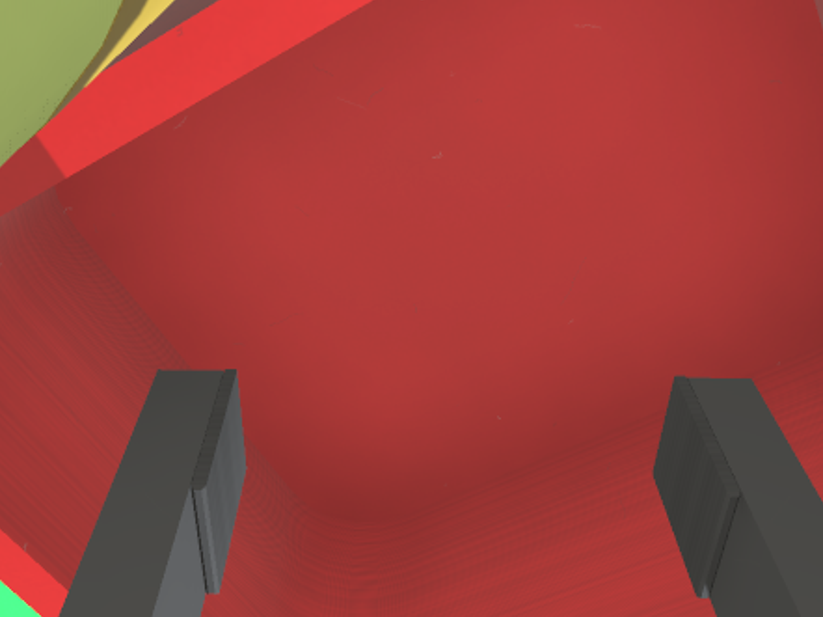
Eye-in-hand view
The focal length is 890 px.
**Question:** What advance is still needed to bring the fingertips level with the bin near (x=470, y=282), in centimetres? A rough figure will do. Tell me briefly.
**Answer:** 6 cm more.

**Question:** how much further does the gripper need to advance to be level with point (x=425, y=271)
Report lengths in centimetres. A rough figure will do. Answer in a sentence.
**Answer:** It's 6 cm.

